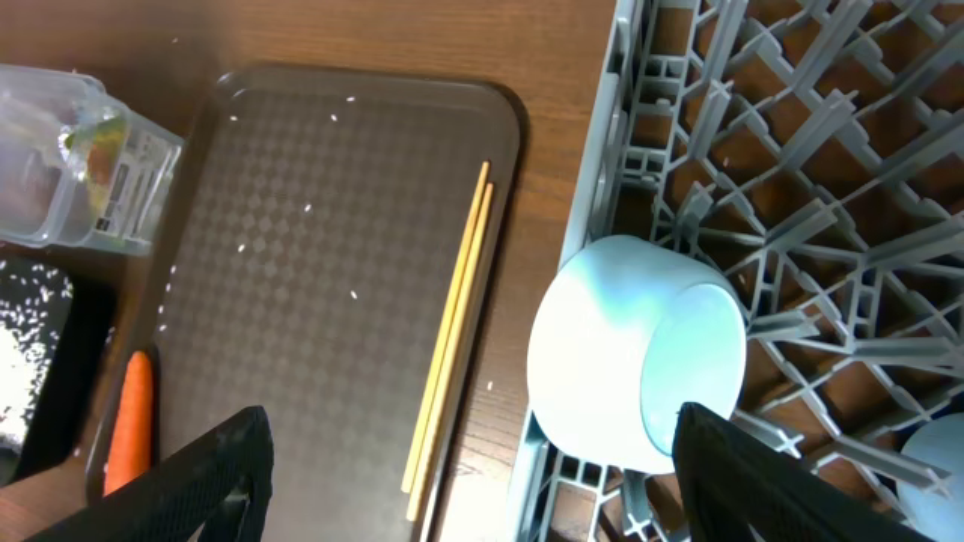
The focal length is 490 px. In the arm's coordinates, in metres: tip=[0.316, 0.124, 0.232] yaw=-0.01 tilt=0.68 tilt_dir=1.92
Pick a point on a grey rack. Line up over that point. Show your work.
Grey rack: pixel (780, 240)
Spot straight below the gripper: (557, 404)
Error right in the picture: about 0.123 m
Error up in the picture: about 0.091 m
Picture right, in the arm's axes = (cos(yaw), sin(yaw)) = (cos(-0.01), sin(-0.01)) = (1.000, -0.010)
Picture up, in the arm's axes = (-sin(yaw), cos(yaw)) = (0.010, 1.000)
Move = error right * picture right + error up * picture up = 0.123 * (1.000, -0.010) + 0.091 * (0.010, 1.000) = (0.124, 0.090) m
Goal = tip + move = (0.316, 0.124) + (0.124, 0.090) = (0.440, 0.214) m
Distance to move = sqrt(0.124^2 + 0.090^2) = 0.153 m
Lined up before the move (within 0.02 m)? 0.153 >= 0.02, so no
